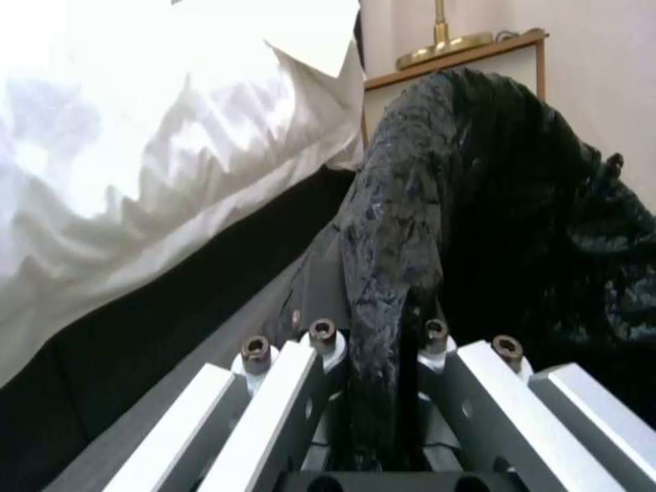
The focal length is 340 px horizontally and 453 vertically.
The nearer to the camera, of point column 116, row 67 and point column 344, row 43, is point column 116, row 67.
The camera is separated from point column 182, row 22 by 45.4 centimeters.
The distance of point column 264, row 300 from point column 15, row 246 is about 38.6 centimeters.
The depth of point column 15, row 246 is 25.3 centimeters.
